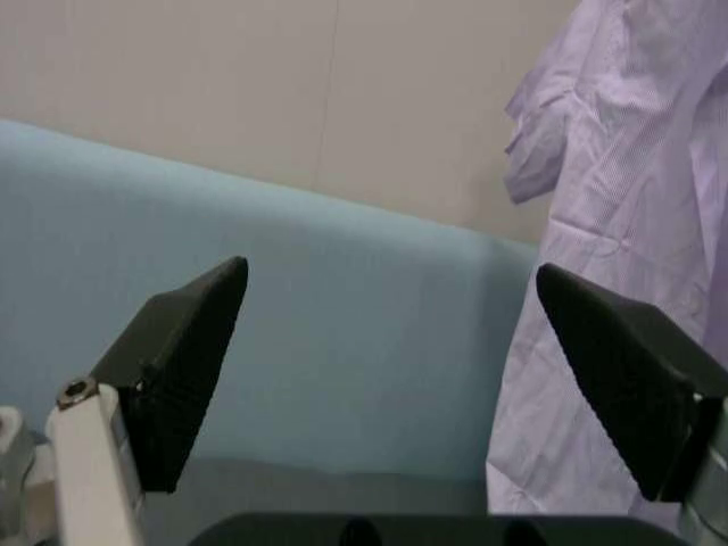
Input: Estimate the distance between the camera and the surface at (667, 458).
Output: roughly 80 mm
